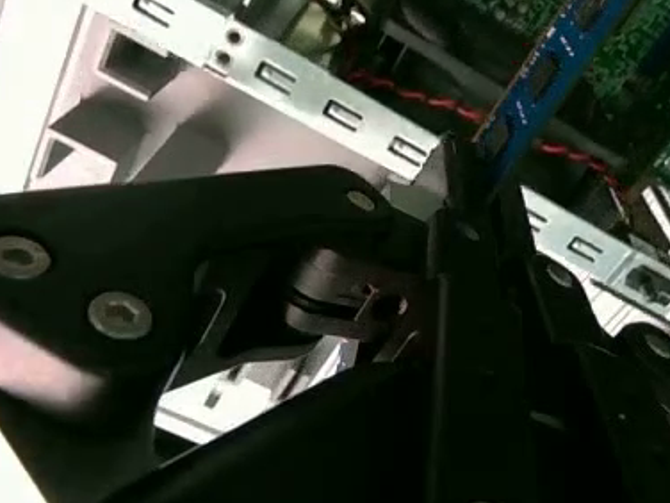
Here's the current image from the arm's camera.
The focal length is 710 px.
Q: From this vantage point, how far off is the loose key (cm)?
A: No loose key in view, so I can't say.
Q: Give the pixel coordinates of the ram.
A: (583, 13)
